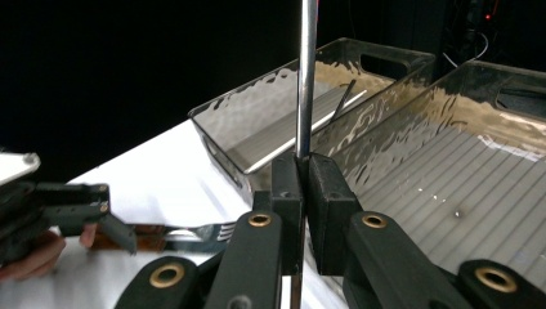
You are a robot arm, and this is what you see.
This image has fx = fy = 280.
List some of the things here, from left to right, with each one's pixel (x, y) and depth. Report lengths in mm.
fork with brown handle: [207, 238]; 285 mm
clear plastic bin: [241, 130]; 393 mm
clear plastic bin: [462, 171]; 278 mm

